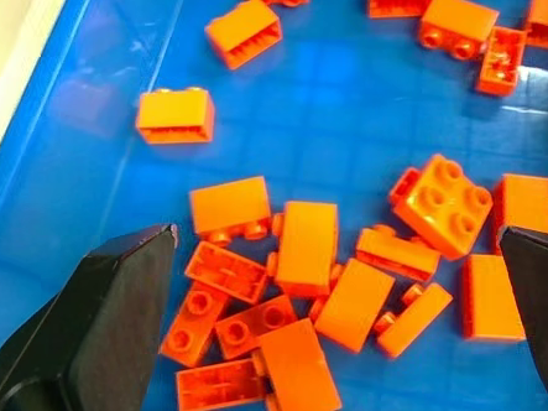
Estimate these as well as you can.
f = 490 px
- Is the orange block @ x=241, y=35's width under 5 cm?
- yes
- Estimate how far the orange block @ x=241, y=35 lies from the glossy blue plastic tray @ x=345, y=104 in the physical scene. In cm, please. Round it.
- 6 cm
